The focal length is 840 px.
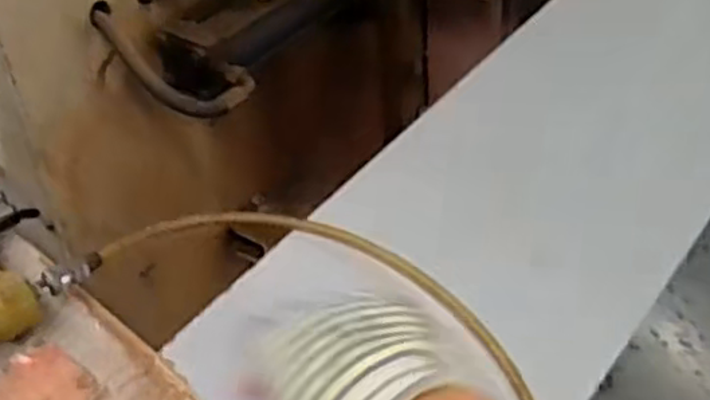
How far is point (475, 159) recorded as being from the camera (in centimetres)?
80.3

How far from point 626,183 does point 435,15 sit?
0.80 metres

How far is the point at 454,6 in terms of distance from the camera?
4.816 ft

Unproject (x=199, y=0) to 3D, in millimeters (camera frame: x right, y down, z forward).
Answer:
(-193, -247, 1014)

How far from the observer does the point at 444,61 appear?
1.54m

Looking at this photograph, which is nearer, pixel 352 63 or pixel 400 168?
pixel 400 168

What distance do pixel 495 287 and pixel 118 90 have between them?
0.48 m

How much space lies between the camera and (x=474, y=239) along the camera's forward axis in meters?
0.77

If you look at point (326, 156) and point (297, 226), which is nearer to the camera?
point (297, 226)

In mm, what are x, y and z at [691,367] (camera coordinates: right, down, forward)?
(693, 343, 1897)

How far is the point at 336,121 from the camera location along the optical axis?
1.34 m

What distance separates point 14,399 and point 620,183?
0.54 m

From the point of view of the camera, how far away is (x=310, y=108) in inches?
51.39

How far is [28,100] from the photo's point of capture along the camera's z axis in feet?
2.79

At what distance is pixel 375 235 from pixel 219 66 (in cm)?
29.1

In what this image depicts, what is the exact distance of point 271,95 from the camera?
1.27 meters

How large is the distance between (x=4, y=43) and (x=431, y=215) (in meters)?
0.46

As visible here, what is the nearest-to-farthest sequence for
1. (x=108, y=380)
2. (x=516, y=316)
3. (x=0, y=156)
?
(x=108, y=380) → (x=516, y=316) → (x=0, y=156)

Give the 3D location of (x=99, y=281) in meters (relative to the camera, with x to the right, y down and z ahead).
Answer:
(-0.329, 0.106, 1.062)

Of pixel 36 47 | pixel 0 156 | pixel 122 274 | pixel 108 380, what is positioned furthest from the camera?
pixel 122 274

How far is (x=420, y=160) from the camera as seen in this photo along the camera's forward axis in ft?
2.64

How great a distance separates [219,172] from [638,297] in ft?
1.96

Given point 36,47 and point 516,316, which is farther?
point 36,47
